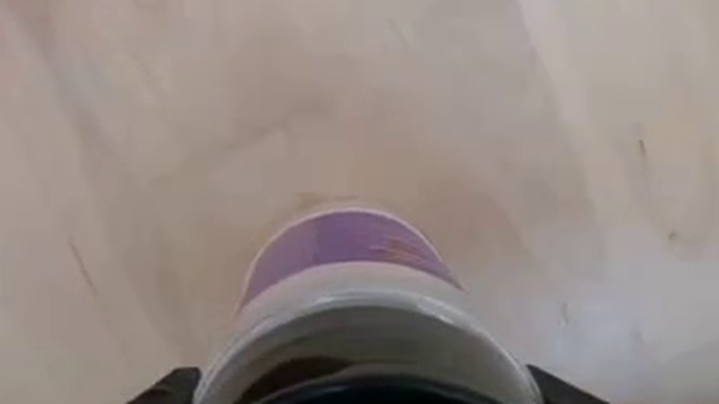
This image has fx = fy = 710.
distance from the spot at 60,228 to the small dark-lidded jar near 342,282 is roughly 10.7 centimetres
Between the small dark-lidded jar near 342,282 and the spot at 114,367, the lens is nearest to the small dark-lidded jar near 342,282.
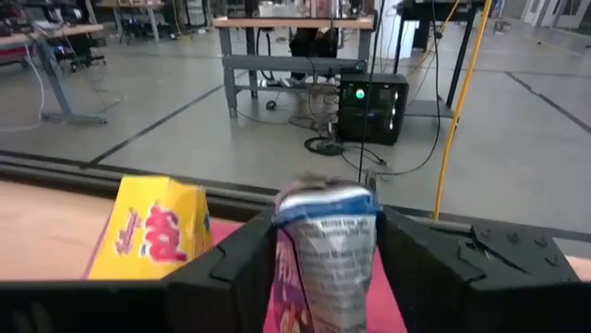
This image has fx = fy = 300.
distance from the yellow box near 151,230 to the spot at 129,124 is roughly 297.2 centimetres
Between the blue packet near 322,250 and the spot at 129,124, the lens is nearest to the blue packet near 322,250.
